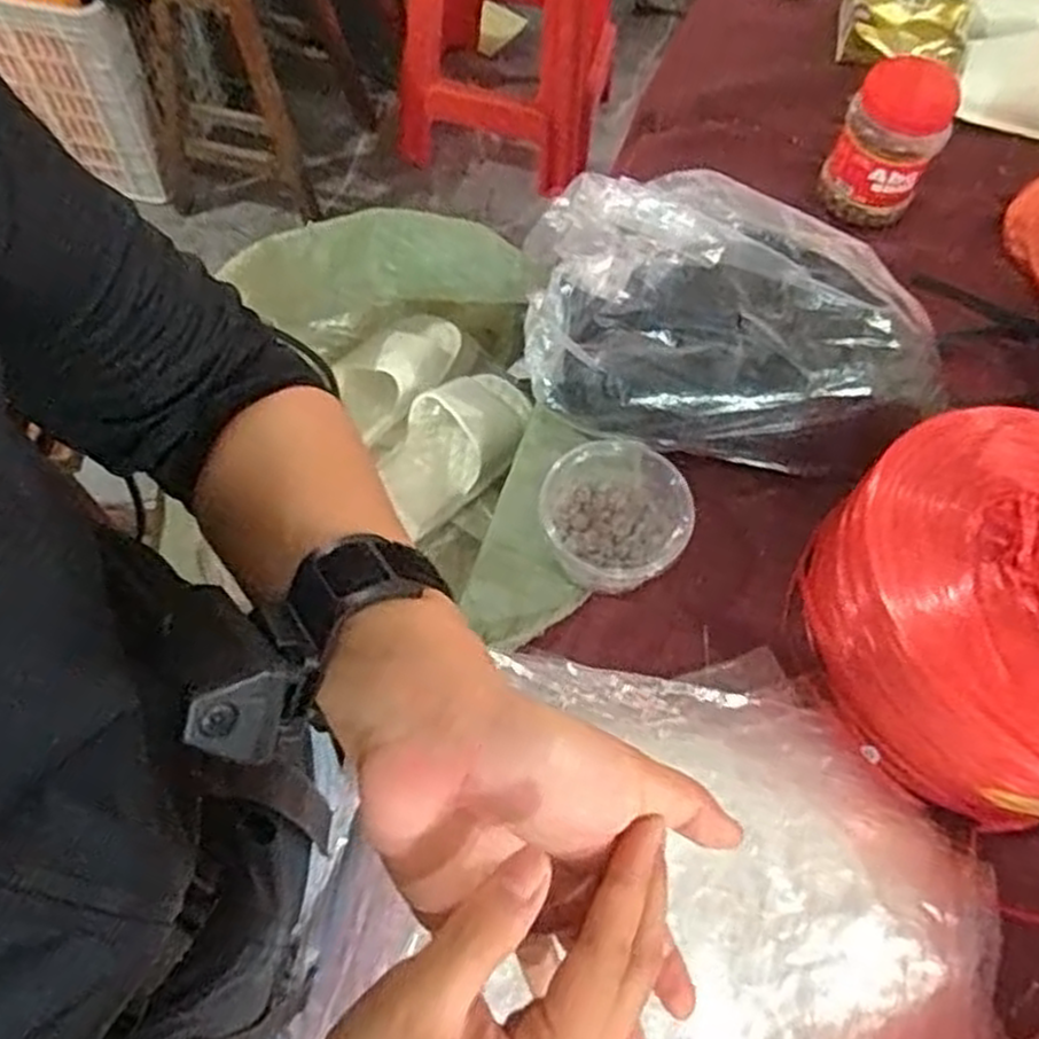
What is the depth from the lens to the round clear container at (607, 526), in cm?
68.6
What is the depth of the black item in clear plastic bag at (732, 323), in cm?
76.4
